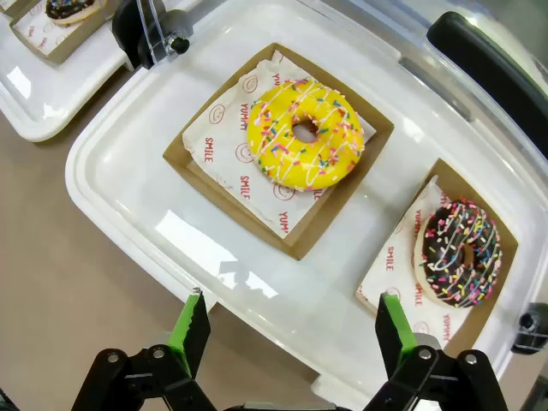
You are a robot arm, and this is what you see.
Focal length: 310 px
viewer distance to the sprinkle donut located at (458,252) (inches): 8.7
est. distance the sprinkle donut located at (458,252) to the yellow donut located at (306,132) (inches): 6.4
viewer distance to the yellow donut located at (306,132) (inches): 10.1
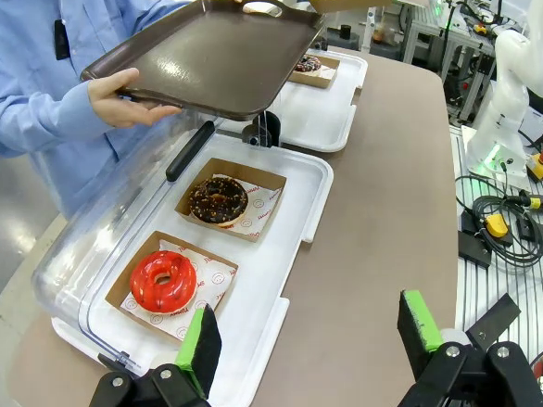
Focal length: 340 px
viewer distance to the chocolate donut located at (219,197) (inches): 20.7
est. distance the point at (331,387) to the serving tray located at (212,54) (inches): 20.3
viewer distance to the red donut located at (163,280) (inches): 17.0
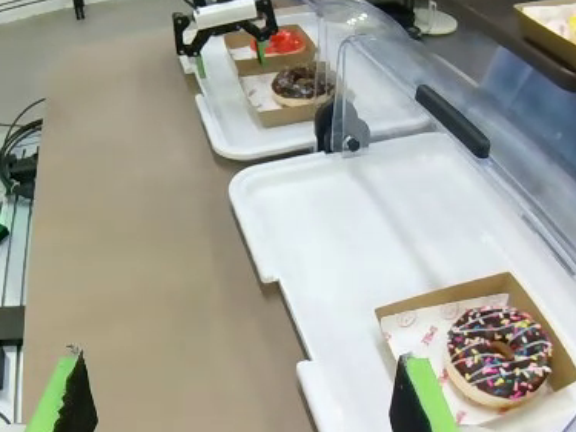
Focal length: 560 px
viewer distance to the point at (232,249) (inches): 22.9
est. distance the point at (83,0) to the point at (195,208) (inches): 165.5
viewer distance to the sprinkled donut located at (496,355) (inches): 16.5
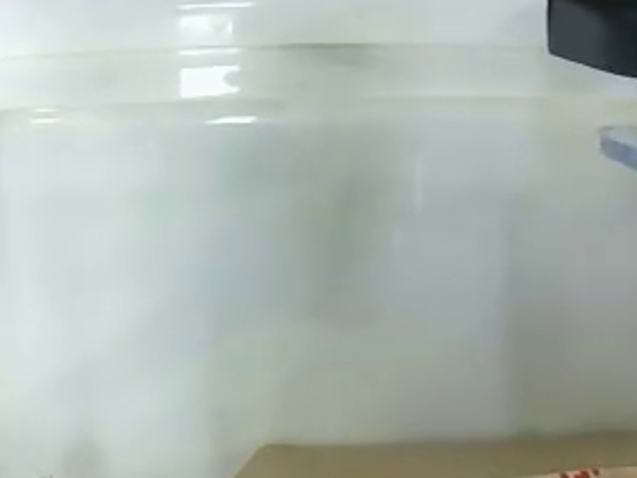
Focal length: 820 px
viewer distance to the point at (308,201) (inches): 5.7
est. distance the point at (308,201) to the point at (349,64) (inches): 1.2
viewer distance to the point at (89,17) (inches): 4.5
